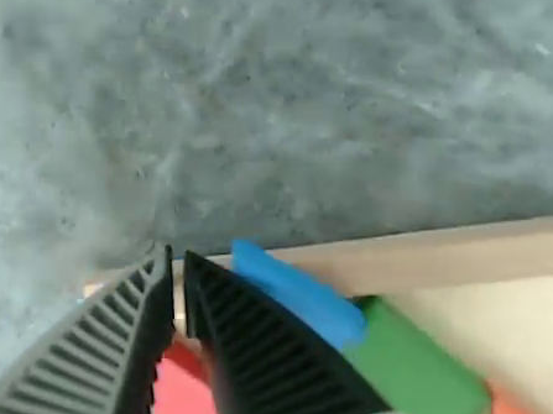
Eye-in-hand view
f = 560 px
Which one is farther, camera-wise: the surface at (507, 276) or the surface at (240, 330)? The surface at (507, 276) is further.
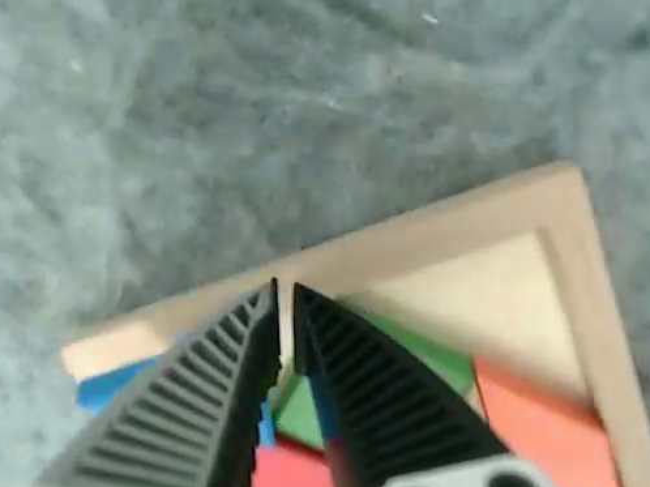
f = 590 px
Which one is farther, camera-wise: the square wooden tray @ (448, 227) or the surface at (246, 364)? The square wooden tray @ (448, 227) is further.
